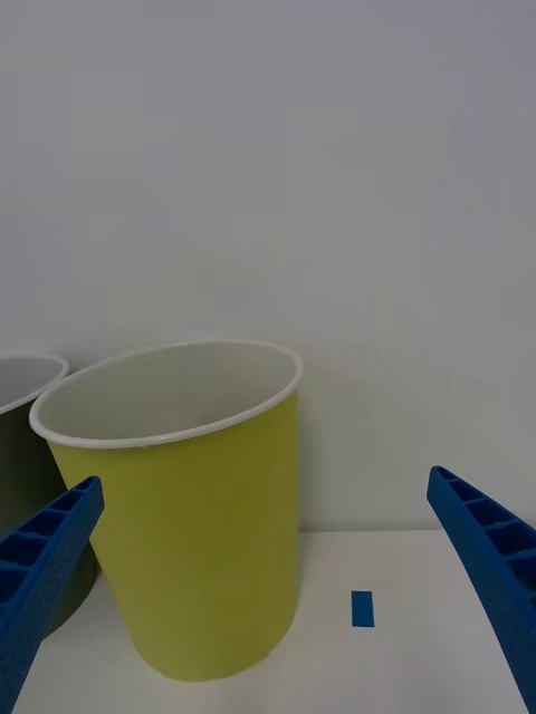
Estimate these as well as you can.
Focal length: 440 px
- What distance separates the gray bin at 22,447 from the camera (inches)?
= 13.5
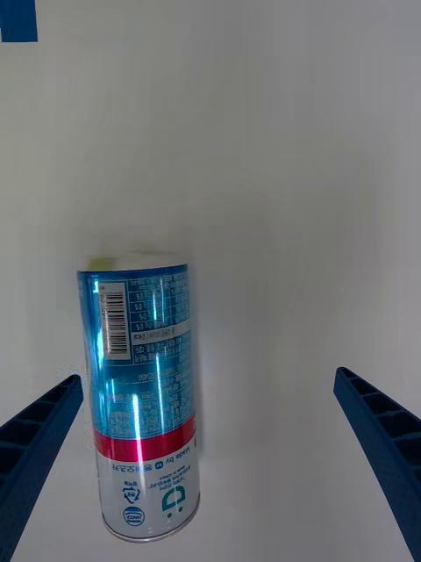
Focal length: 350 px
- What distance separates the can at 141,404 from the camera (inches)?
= 5.9
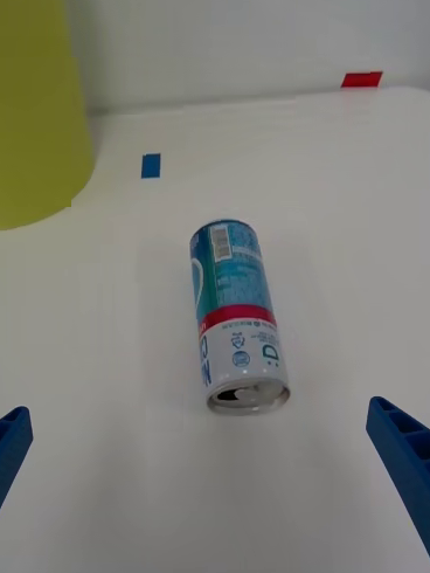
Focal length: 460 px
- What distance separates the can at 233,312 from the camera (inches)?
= 11.3
